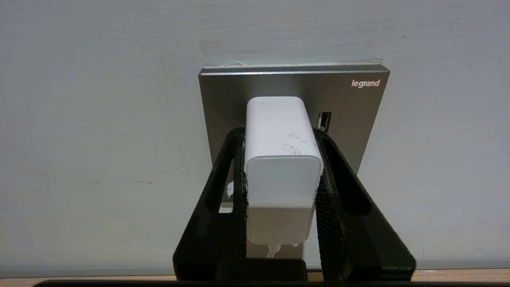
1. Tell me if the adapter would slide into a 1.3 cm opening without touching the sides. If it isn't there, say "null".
No.
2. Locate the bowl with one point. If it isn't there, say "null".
null
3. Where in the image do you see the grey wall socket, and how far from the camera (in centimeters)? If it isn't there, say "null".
358,107, 13.7 cm
